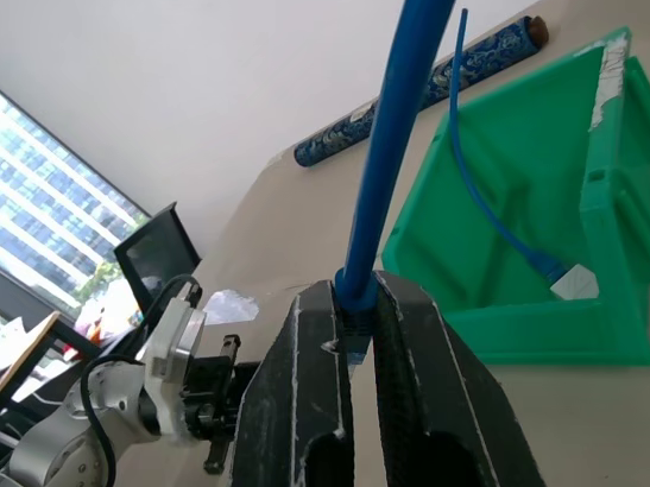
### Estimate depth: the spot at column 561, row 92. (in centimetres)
28.8 centimetres or so.

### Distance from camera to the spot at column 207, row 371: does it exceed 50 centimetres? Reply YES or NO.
NO

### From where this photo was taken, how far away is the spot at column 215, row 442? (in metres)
Roughly 0.331 metres from the viewpoint.

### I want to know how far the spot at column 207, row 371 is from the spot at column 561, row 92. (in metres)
That's roughly 0.297 metres.

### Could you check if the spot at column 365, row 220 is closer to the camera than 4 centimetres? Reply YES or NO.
NO

